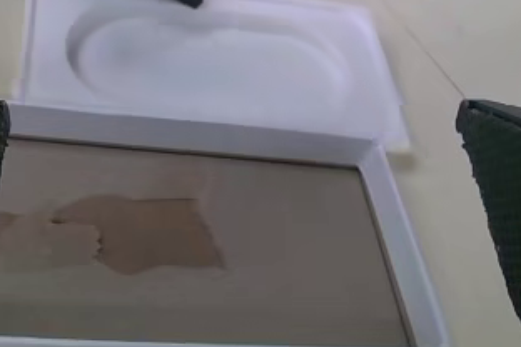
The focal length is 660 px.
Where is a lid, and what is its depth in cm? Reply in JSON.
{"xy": [269, 60], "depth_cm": 31.7}
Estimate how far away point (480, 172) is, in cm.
9.6
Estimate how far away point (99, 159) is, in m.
0.255
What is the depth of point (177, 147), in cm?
26.7
